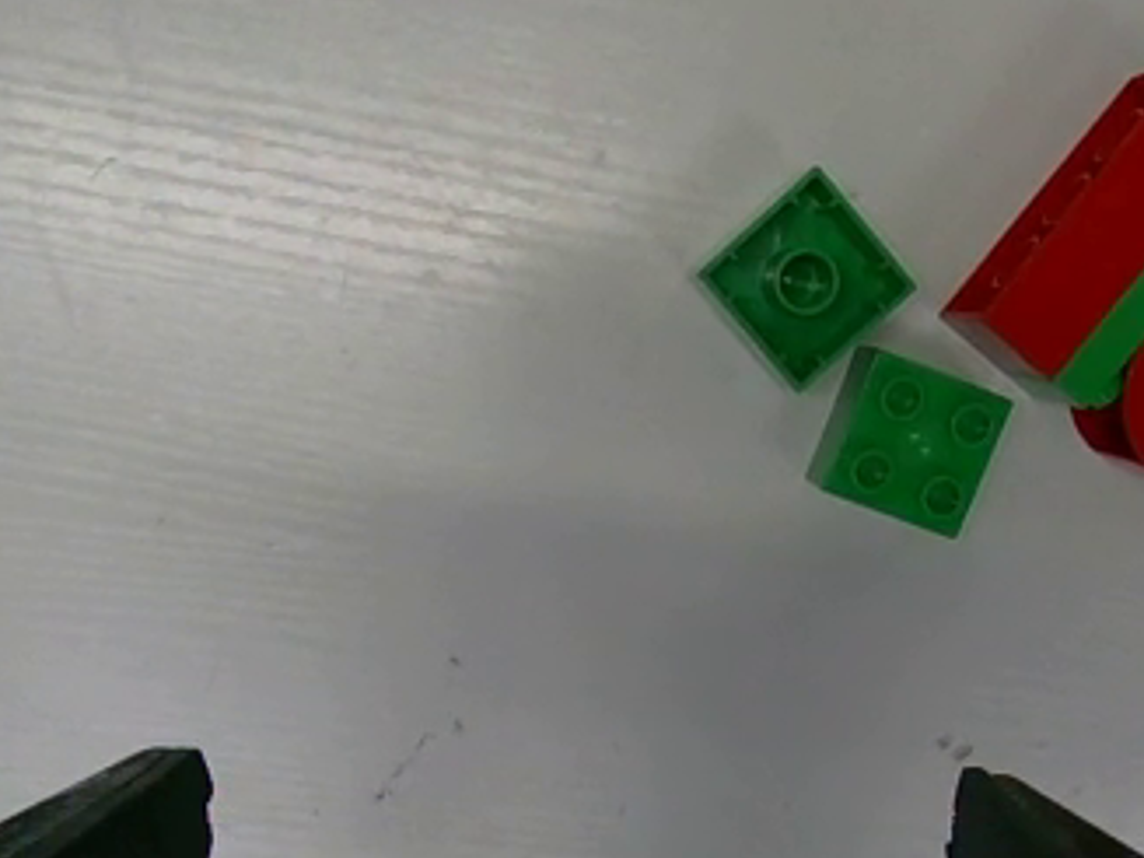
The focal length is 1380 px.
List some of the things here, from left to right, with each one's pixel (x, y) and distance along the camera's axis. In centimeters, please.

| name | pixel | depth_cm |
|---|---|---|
| green toy block | [809, 281] | 28.1 |
| green toy block | [907, 443] | 28.7 |
| red toy block | [1100, 425] | 29.4 |

